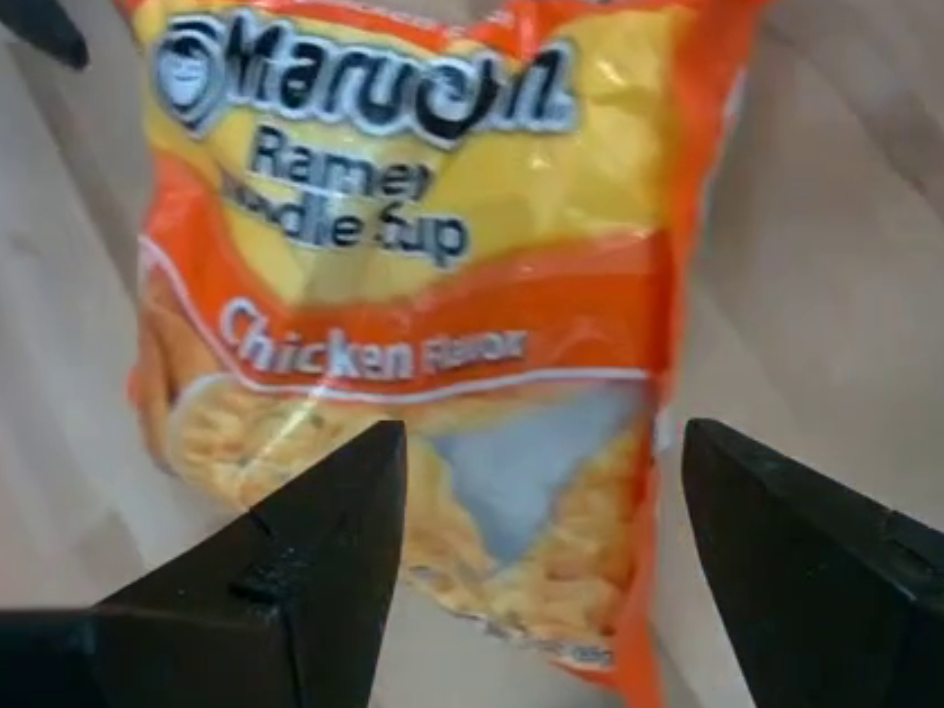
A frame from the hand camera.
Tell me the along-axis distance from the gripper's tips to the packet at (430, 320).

Approx. 18 millimetres.

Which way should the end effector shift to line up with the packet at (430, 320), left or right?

Left, that's it.

